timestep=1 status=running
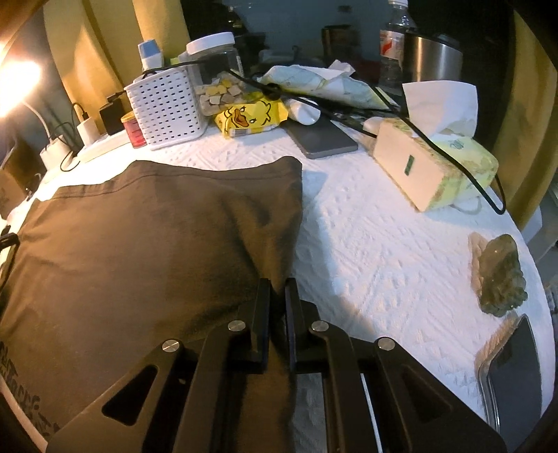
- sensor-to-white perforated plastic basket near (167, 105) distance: 228 mm
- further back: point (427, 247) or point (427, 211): point (427, 211)
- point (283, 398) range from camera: 82 mm
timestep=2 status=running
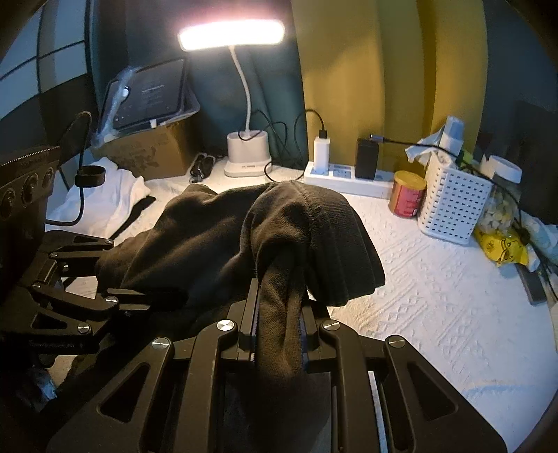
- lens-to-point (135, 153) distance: 398 mm
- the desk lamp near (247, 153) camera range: 445 mm
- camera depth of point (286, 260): 101 mm
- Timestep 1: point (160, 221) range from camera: 160 mm
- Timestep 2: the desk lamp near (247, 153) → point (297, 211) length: 378 mm
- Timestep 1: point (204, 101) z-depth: 240 mm
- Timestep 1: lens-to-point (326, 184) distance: 186 mm
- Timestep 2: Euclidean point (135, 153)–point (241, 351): 503 mm
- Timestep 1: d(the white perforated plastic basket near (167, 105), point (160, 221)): 180 mm
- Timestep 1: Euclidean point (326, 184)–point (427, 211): 96 mm
